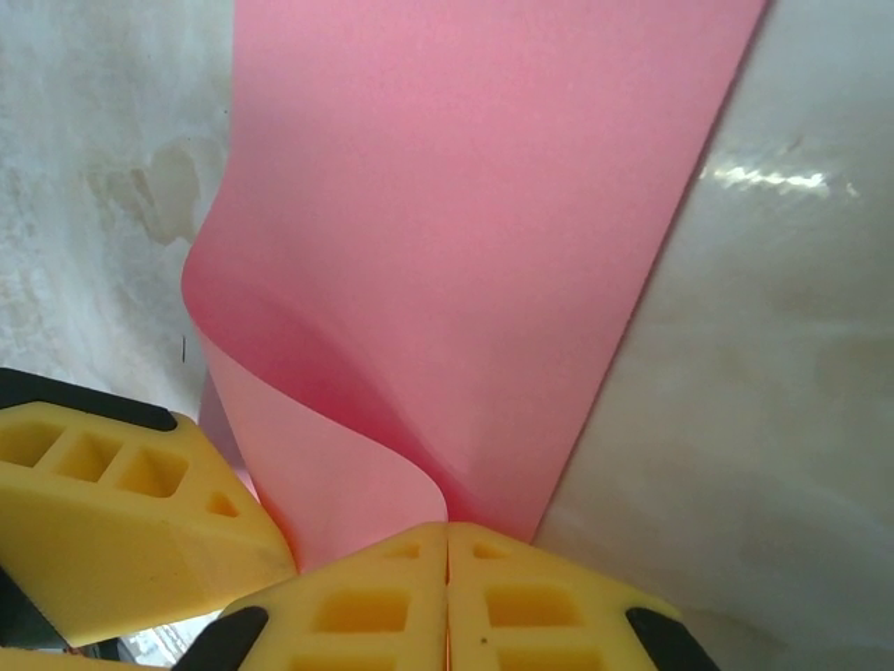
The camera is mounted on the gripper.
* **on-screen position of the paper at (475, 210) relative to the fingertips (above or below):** above
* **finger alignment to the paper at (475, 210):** right by 0 inches, then up by 2 inches
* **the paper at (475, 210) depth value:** 3 inches
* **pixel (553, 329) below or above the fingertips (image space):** above
